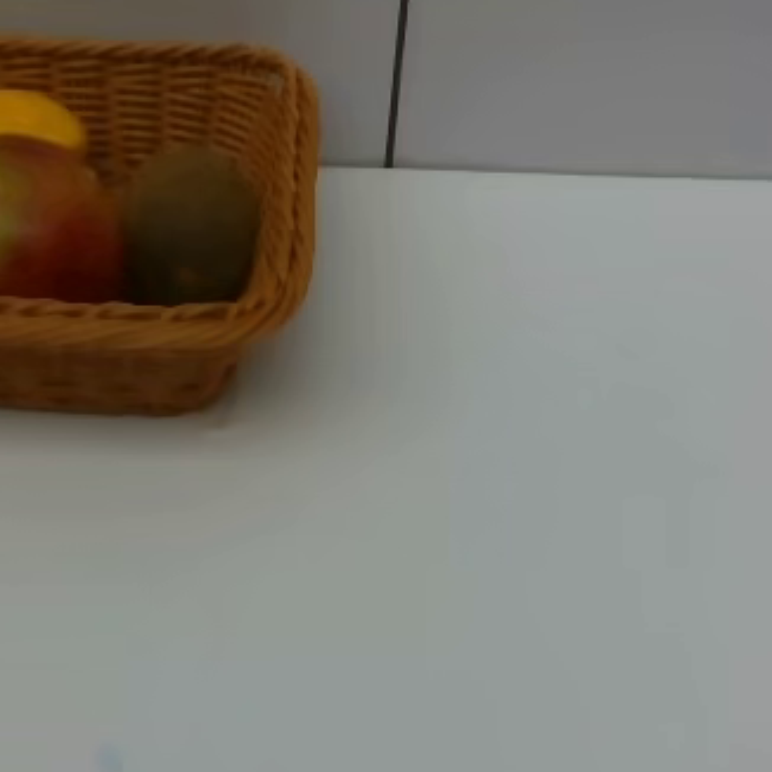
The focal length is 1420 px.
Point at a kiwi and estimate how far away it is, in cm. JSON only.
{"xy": [188, 207], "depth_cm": 55.2}
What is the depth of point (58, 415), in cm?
55.7
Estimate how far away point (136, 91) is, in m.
0.641
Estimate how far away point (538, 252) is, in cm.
63.9
